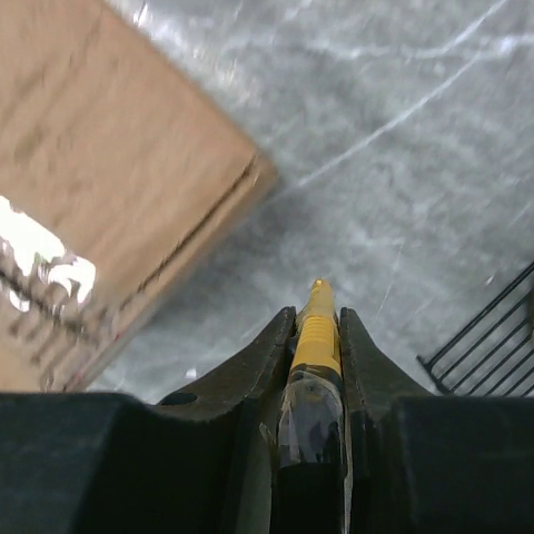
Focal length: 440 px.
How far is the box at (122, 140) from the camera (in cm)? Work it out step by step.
Actual span ~ 11.4 cm
Opposite edges: (122, 21), (122, 343)
Apparent span = 343 - 21 = 322 px
Distance = focal length * actual span / apparent span = 440 * 11.4 / 322 = 15.6 cm
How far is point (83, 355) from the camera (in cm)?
16.3
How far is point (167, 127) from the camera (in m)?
0.151
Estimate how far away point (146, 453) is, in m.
0.038
